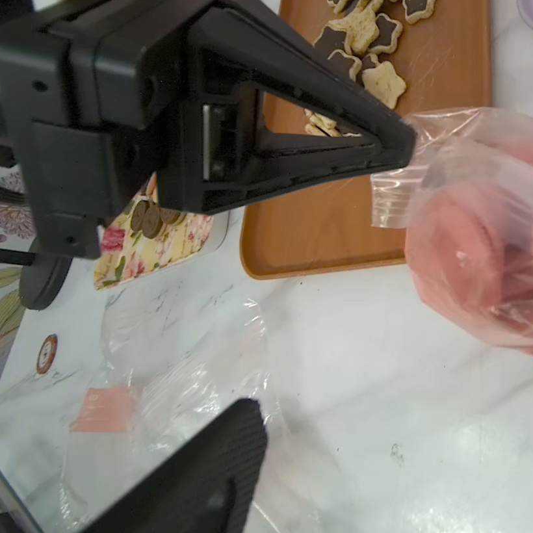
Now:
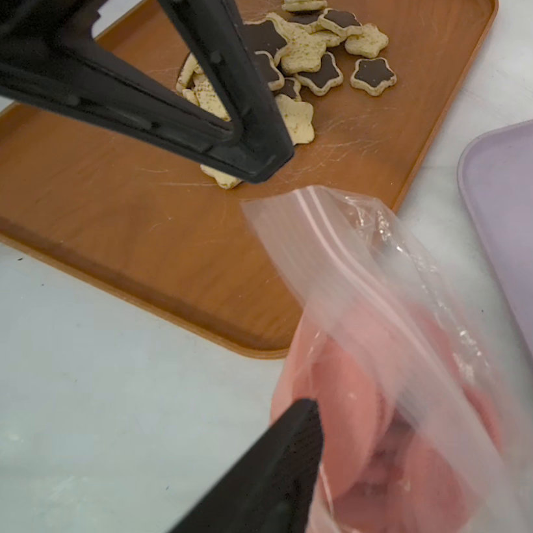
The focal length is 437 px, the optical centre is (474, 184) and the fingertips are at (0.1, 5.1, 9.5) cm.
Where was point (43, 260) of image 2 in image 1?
[310, 273]
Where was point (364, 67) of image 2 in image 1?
[410, 1]
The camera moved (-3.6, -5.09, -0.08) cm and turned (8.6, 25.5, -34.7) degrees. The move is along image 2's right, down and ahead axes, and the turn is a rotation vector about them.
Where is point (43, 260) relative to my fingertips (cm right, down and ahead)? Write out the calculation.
Same point in image 1: (310, 273)
Lens distortion: small
With the camera's turn undone = (310, 273) rotated by (-8.6, -25.5, 34.7) degrees = (-37, 157)
Shift in y = 157 - 260 = -103 px
Pixels from centre = 157 - 184 = -27 px
Depth = (focal length × move down - pixels from centre × move ahead) / shift = (437 × (-5.09) - (-27) × (-0.08)) / (-103) = (-2224.33 - 2.16) / (-103) = -2226.49 / (-103) = 21.6 cm
Right of the camera ≈ -21.3 cm
Down from the camera ≈ 3.6 cm
From the fingertips = (right, down, depth) - fingertips = (-21.3, 3.6, 21.6) - (0.1, 5.1, 9.5) = (-21.4, -1.5, 12.1) cm
Is that point where the fingertips would close? no
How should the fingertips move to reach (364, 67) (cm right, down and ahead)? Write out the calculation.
Same point in image 1: (410, 1)
Lens distortion: small
With the camera's turn undone = (410, 1) rotated by (-8.6, -25.5, 34.7) degrees = (320, -8)
Shift in y = -8 - 67 = -75 px
Pixels from centre = -8 - 184 = -192 px
Depth = (focal length × move down - pixels from centre × move ahead) / shift = (437 × (-5.09) - (-192) × (-0.08)) / (-75) = (-2224.33 - 15.36) / (-75) = -2239.69 / (-75) = 29.9 cm
Right of the camera ≈ -7.5 cm
Down from the camera ≈ -7.4 cm
From the fingertips = (right, down, depth) - fingertips = (-7.5, -7.4, 29.9) - (0.1, 5.1, 9.5) = (-7.6, -12.5, 20.4) cm
Is that point where the fingertips would close? no
